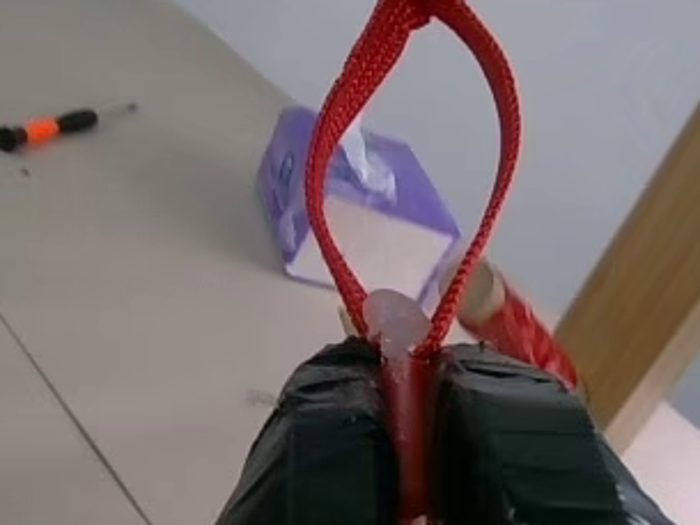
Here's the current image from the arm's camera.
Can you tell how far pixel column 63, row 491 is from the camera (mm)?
Estimated at 330 mm.
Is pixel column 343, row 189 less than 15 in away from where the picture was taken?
Nope.
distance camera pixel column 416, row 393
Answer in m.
0.090 m or so.
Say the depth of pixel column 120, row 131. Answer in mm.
The camera is 607 mm from pixel column 120, row 131.
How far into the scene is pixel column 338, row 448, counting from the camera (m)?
The camera is 0.071 m from pixel column 338, row 448.
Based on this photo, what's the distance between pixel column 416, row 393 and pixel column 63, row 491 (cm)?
Best guess: 27.6 cm.
